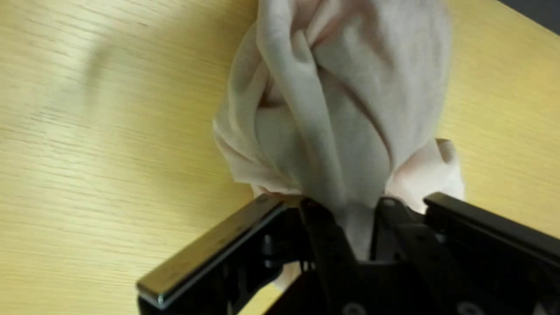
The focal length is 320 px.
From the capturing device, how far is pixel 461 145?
29.6 cm

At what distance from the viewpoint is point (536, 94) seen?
0.295m

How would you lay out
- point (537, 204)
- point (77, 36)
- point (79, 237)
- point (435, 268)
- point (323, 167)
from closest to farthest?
point (435, 268) → point (323, 167) → point (77, 36) → point (79, 237) → point (537, 204)

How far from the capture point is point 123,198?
0.783ft

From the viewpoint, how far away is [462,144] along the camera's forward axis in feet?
0.970

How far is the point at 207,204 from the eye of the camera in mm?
256

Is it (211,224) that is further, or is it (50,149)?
(211,224)

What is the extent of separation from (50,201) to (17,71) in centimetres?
9.0

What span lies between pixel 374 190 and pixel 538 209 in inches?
13.12

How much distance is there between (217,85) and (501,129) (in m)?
0.263

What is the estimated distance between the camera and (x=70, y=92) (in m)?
0.204

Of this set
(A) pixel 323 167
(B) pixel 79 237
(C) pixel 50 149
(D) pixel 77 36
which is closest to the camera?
(A) pixel 323 167

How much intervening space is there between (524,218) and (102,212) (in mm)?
416

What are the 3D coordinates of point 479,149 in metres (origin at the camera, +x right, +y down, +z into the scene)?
(0.187, -0.008, 0.303)

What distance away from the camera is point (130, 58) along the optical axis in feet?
0.675

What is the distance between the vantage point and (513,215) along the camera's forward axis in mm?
346

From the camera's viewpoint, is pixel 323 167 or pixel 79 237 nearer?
pixel 323 167

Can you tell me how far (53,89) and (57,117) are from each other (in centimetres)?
1.8

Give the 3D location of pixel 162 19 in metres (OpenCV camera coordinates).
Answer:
(-0.075, -0.088, 0.201)

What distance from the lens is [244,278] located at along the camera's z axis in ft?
0.359

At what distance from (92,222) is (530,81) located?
0.387m

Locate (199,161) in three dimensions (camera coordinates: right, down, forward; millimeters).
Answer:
(-62, 2, 242)
